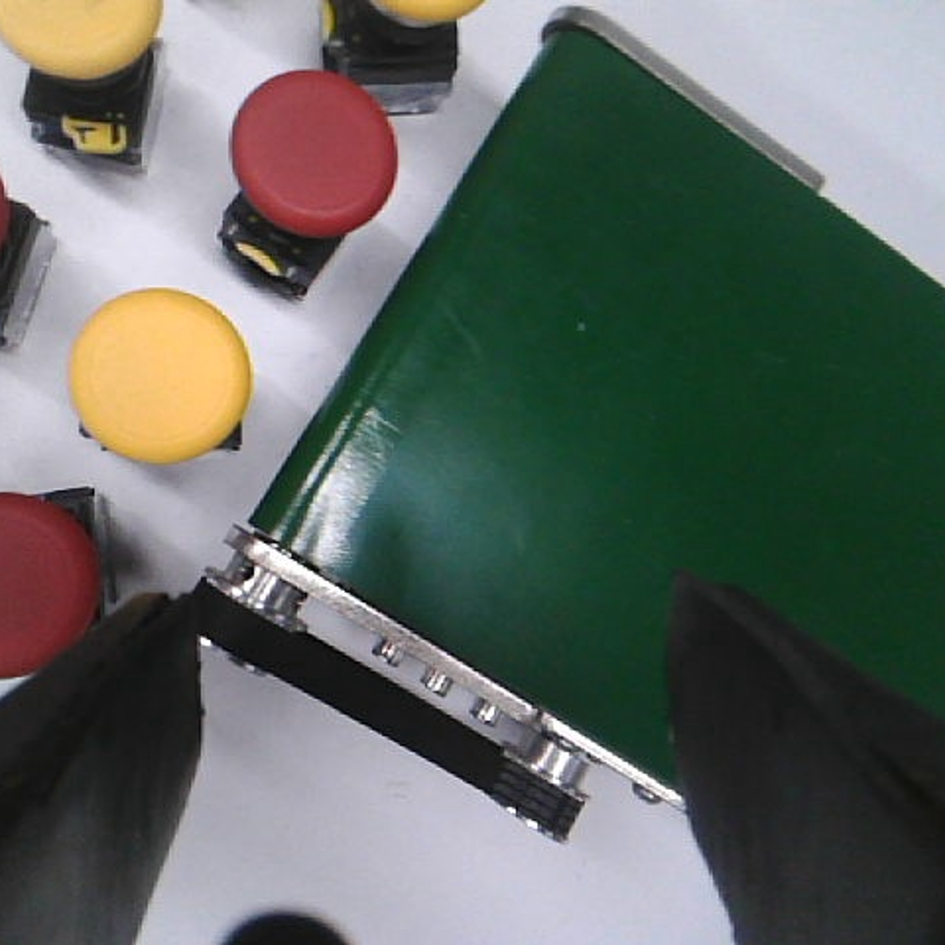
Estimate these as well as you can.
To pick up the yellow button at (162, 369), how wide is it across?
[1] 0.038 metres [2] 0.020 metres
1
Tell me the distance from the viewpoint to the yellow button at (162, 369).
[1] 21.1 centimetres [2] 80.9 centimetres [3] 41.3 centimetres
1
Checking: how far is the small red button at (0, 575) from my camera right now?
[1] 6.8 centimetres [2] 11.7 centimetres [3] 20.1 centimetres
3
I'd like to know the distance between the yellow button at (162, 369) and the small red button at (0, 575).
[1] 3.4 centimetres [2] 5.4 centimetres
2
